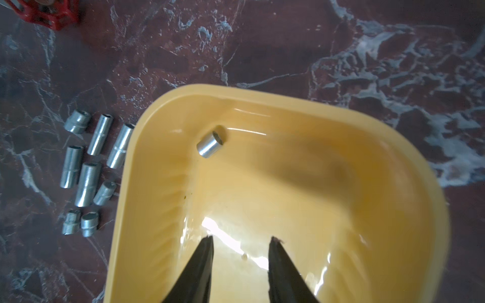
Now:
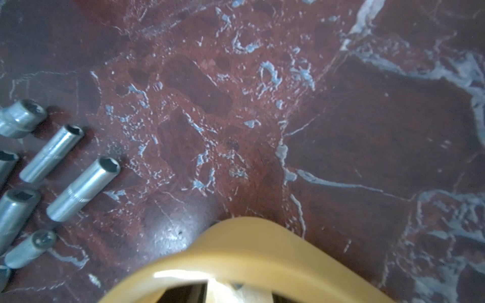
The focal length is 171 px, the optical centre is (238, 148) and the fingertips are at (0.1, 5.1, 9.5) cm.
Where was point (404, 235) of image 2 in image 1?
[309, 95]
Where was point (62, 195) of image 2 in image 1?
[112, 151]
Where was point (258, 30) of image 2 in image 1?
[190, 10]
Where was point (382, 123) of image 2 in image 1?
[277, 32]
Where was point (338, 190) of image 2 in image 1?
[263, 85]
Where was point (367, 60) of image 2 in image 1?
out of view
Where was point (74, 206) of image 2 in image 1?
[120, 156]
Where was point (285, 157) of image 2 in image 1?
[227, 79]
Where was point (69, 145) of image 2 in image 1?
[108, 126]
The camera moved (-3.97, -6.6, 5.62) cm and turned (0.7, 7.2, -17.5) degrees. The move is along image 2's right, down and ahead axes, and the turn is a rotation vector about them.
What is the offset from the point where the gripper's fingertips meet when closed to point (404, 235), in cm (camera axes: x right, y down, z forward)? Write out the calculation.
Match in image 1: (309, 95)
Lens distortion: small, but non-square pixels can throw off triangulation
Estimated depth ≈ 9.2 cm
Right of the camera ≈ 9.0 cm
Down from the camera ≈ 4.4 cm
From the fingertips = (right, down, depth) - fingertips = (9.0, 4.4, 9.2) - (0.1, 5.1, 9.5) = (8.9, -0.7, -0.3) cm
Would closing now pinch that exact spot? no
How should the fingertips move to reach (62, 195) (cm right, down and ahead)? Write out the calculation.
Match in image 1: (112, 151)
Lens distortion: small
With the camera's turn undone = (112, 151) rotated by (-0.7, -7.2, 17.5) degrees = (81, 108)
Shift in y = 108 - 195 = -87 px
Pixels from centre = 108 - 148 = -40 px
Depth = (focal length * move down - pixels from centre * move ahead) / shift = (171 * (-6.6) - (-40) * 5.62) / (-87) = (-1128.6 - (-224.8)) / (-87) = -903.8 / (-87) = 10.4 cm
Right of the camera ≈ -10.8 cm
Down from the camera ≈ 2.6 cm
From the fingertips = (right, down, depth) - fingertips = (-10.8, 2.6, 10.4) - (0.1, 5.1, 9.5) = (-10.9, -2.5, 0.9) cm
Would closing now pinch that exact spot? no
